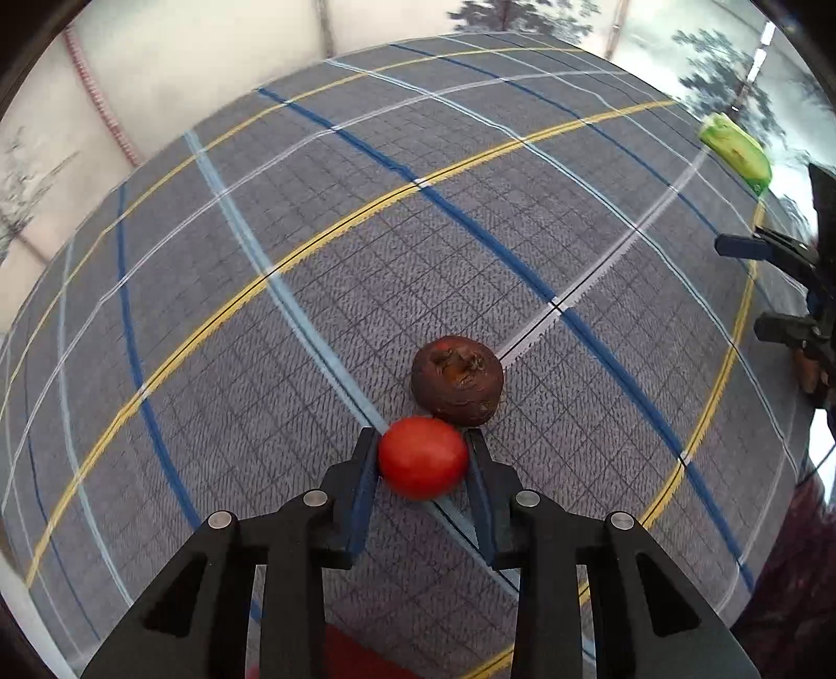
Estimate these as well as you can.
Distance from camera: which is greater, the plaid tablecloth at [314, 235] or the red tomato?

the plaid tablecloth

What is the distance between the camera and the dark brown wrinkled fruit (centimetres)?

11.4 cm

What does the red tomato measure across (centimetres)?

3.1 cm

